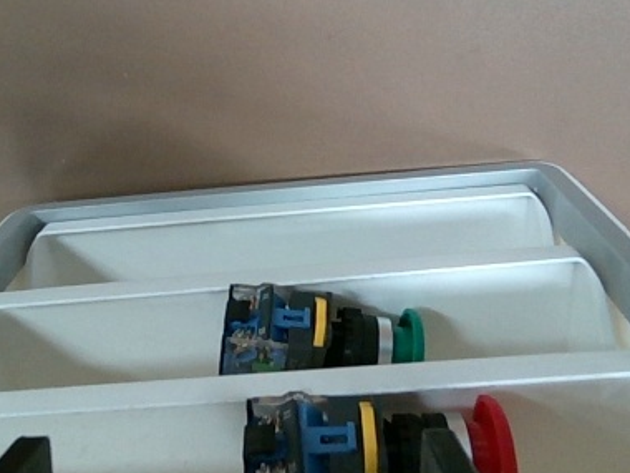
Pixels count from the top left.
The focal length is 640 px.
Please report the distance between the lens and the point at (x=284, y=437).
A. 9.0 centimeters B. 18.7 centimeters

B. 18.7 centimeters

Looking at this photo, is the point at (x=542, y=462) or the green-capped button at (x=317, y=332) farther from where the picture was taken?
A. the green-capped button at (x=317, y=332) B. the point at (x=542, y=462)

A. the green-capped button at (x=317, y=332)

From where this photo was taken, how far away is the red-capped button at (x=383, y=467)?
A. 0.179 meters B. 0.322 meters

A. 0.179 meters

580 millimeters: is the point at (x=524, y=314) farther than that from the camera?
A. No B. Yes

A. No

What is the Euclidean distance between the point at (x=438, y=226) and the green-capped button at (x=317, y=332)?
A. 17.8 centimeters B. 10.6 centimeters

B. 10.6 centimeters

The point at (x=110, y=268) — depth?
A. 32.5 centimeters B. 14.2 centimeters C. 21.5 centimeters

A. 32.5 centimeters

